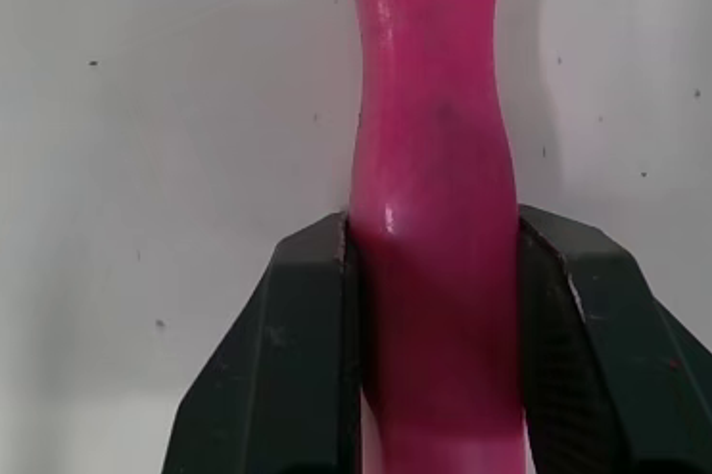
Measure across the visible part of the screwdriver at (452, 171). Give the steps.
True size ≈ 1.9 cm
Opposite edges: (352, 175), (511, 170)
Apparent size = sqrt((511 - 352)^2 + (175 - 170)^2) = 159 px
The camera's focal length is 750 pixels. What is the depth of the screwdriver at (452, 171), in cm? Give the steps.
Depth = focal length * true size / apparent size = 750 * 1.9 / 159 = 9.0 cm
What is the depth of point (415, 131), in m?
0.086
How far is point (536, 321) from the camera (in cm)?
8.3
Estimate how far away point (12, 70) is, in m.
0.093
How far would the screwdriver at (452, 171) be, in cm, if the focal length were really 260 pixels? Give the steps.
Depth = focal length * true size / apparent size = 260 * 1.9 / 159 = 3.1 cm
